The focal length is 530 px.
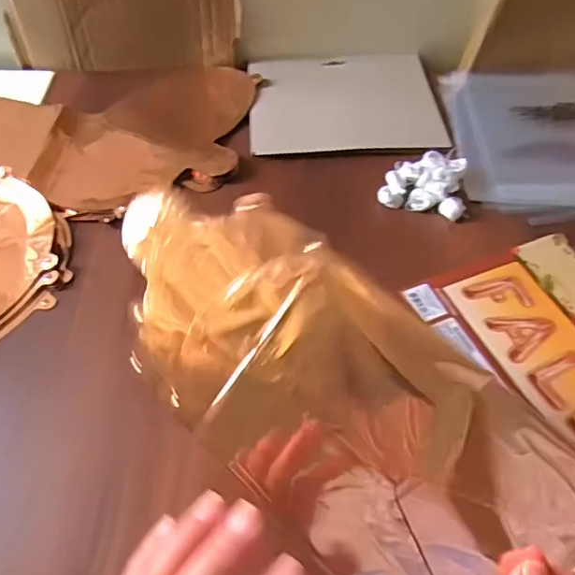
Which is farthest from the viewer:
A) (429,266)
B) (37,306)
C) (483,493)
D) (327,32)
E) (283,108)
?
(327,32)

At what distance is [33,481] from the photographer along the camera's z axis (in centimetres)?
33.6

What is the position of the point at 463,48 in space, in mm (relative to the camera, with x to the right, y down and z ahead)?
(193, -263, 632)

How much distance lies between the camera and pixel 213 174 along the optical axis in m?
0.52

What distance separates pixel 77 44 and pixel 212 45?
15.8cm

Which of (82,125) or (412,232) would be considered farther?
(82,125)

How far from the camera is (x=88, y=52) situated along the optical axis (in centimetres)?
62.7

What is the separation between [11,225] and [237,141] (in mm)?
236

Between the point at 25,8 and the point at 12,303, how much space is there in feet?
1.21

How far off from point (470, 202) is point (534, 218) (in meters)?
0.06

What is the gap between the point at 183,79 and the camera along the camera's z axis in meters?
0.63

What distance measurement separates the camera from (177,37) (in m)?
0.62

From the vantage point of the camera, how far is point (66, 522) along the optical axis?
1.048ft

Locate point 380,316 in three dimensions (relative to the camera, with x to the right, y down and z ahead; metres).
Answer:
(0.046, 0.015, 0.272)

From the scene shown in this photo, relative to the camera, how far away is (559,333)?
0.42 metres

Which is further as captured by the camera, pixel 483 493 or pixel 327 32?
pixel 327 32

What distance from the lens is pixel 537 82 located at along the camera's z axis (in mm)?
629

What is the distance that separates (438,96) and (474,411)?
1.483 ft

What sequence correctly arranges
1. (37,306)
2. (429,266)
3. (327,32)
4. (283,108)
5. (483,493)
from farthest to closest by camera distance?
(327,32) > (283,108) > (429,266) > (37,306) > (483,493)

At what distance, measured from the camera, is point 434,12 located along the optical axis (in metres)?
0.63

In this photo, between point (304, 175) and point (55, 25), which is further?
point (55, 25)

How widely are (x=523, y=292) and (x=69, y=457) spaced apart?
0.37 m

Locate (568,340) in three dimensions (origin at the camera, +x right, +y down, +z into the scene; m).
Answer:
(0.213, 0.042, 0.420)
